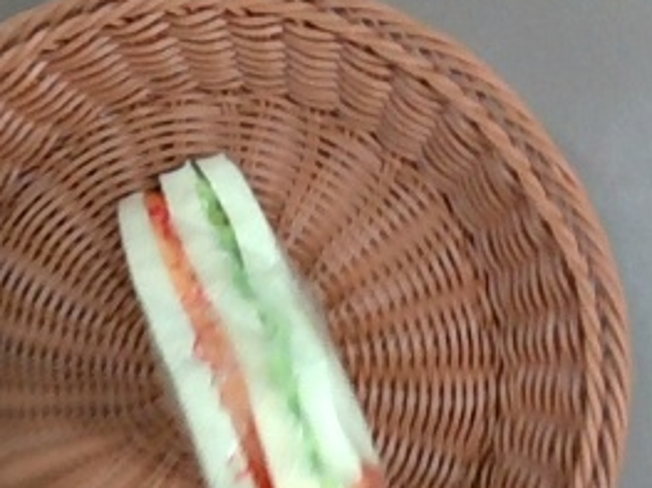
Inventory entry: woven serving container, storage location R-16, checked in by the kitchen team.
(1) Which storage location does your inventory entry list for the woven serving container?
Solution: The storage location listed is R-16.
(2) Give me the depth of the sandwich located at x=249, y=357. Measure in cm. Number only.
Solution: 29.0
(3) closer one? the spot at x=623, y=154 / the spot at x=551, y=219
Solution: spot at x=551, y=219
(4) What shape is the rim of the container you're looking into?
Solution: Round
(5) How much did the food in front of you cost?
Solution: Can't tell from the photo
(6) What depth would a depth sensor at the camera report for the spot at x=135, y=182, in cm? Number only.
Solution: 37.1
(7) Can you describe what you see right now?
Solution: A triple-layer white-bread sandwich with red and green fillings lies in a round brown wicker basket on a grey surface.
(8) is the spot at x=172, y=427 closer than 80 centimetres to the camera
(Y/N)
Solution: Y
